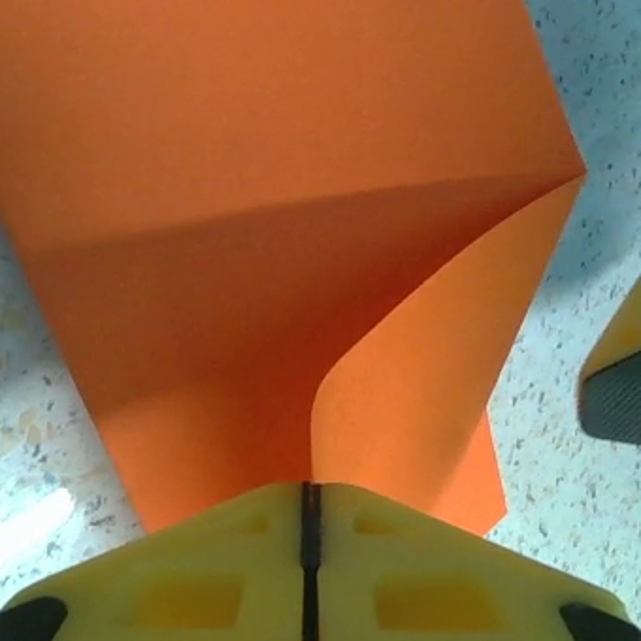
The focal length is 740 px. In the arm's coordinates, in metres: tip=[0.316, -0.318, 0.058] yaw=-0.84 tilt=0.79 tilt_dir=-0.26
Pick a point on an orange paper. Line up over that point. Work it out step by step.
Orange paper: at (232, 48)
Where the gripper would land: (151, 438)
Error right in the picture ≈ 0.015 m
Error up in the picture ≈ 0.067 m
Picture right, in the arm's axes = (cos(yaw), sin(yaw)) = (cos(-0.84), sin(-0.84)) = (0.667, -0.745)
Picture up, in the arm's axes = (-sin(yaw), cos(yaw)) = (0.745, 0.667)
Move = error right * picture right + error up * picture up = 0.015 * (0.667, -0.745) + 0.067 * (0.745, 0.667) = (0.060, 0.034) m
New position = tip + move = (0.316, -0.318) + (0.060, 0.034) = (0.376, -0.284) m
Length of the move = sqrt(0.060^2 + 0.034^2) = 0.069 m
Already lined up (within 0.02 m)? 0.069 >= 0.02, so no
